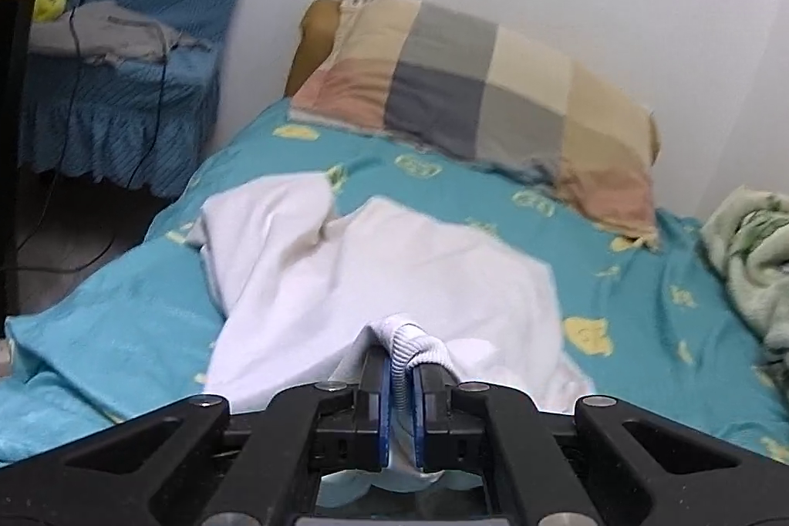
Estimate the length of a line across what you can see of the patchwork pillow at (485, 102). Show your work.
Actual size ≈ 65.8 cm
Endpoints: (332, 48), (652, 162)
Apparent size = sqrt((652 - 332)^2 + (162 - 48)^2) = 340 px
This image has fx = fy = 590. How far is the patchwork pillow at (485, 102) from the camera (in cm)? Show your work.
Depth = focal length * actual size / apparent size = 590 * 65.8 / 340 = 114.2 cm
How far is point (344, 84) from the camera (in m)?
1.029
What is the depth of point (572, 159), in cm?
102.3
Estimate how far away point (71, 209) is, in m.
1.260
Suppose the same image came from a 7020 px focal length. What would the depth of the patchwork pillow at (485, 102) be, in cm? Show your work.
Depth = focal length * actual size / apparent size = 7020 * 65.8 / 340 = 1358.6 cm
